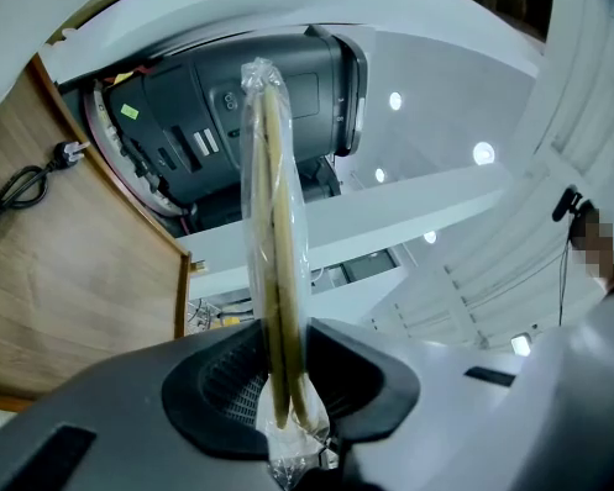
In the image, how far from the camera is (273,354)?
93mm

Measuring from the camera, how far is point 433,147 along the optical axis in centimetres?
299.6

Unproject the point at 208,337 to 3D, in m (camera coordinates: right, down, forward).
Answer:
(-0.045, 0.044, 0.075)

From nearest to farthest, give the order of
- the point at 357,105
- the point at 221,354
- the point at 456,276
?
1. the point at 221,354
2. the point at 357,105
3. the point at 456,276

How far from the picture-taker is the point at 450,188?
0.881 meters

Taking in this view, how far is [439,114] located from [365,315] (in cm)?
473.7

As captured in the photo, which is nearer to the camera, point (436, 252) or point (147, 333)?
point (147, 333)

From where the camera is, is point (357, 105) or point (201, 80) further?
point (357, 105)

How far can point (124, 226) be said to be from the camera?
20.5 centimetres

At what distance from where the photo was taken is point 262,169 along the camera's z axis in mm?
95

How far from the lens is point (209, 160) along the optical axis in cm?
63.5

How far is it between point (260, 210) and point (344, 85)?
75.6 cm

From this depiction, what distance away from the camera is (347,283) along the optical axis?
17.526ft

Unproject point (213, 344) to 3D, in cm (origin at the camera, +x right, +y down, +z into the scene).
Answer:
(-3.9, 4.4, 6.9)

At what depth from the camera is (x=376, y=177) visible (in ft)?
15.121

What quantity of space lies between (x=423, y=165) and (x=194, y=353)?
4476 millimetres

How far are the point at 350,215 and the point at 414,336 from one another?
3.589m

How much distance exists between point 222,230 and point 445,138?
12.825 feet

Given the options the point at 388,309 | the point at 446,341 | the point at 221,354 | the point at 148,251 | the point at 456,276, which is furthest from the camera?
the point at 388,309

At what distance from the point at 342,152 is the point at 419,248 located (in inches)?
170.92

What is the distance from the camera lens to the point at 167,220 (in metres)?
0.828

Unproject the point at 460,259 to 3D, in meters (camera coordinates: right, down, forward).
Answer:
(1.969, 0.206, 2.075)

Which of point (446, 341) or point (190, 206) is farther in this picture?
point (446, 341)
